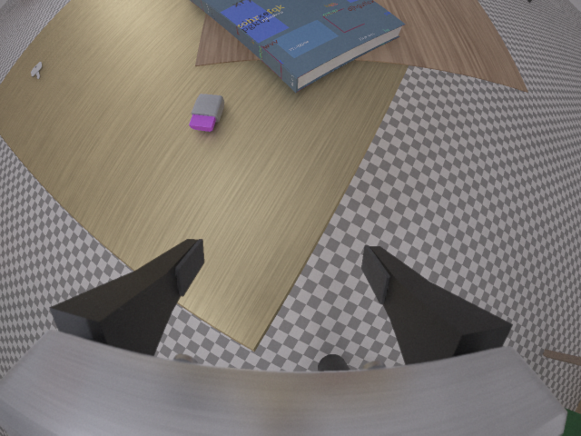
Estimate the distance between the camera and point (157, 123). Reply in plain English. It's roughly 0.236 m from the lens.
Estimate the distance between the camera and the key near (37, 70). Reply in plain English. It's roughly 0.254 m from the lens.
Estimate the distance between the camera and point (295, 309). Reply in plain English. It's roughly 0.805 m from the lens.
